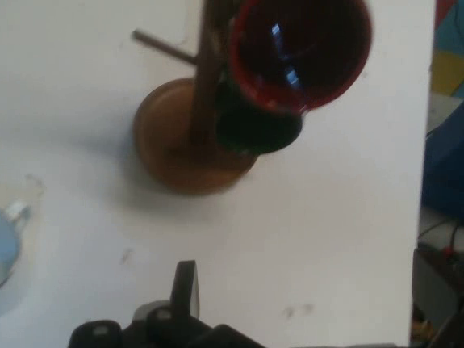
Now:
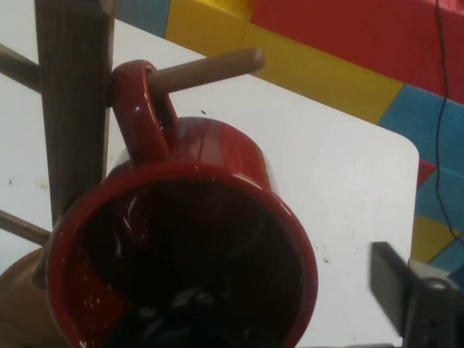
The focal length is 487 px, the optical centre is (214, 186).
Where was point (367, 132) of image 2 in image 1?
out of view
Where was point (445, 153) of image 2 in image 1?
out of view
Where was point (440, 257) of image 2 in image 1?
[460, 88]
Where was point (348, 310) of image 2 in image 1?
[384, 108]
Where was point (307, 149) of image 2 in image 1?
out of view
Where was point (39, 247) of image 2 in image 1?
[154, 88]
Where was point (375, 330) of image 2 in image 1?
[406, 119]
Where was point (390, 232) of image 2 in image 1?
[414, 49]
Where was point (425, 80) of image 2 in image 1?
out of view
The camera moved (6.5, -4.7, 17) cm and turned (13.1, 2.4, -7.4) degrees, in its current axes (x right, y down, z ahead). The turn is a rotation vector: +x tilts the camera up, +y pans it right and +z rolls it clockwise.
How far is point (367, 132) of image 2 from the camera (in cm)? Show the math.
Same point in image 1: out of view, so can't triangulate
Depth by eye ≈ 64.3 cm
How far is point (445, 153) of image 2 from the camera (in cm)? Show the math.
Same point in image 1: out of view, so can't triangulate
Depth by eye ≈ 103.2 cm
